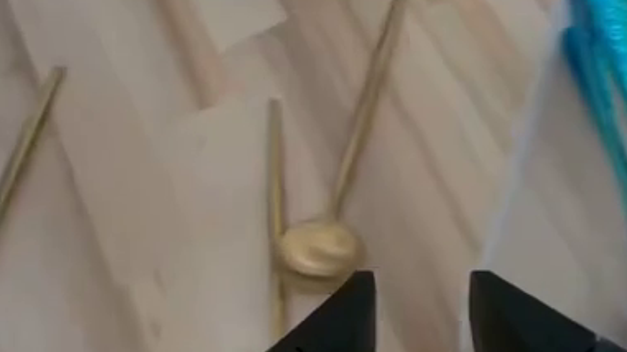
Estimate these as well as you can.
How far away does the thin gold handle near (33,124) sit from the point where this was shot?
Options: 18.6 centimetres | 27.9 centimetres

27.9 centimetres

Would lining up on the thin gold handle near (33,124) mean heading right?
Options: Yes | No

No

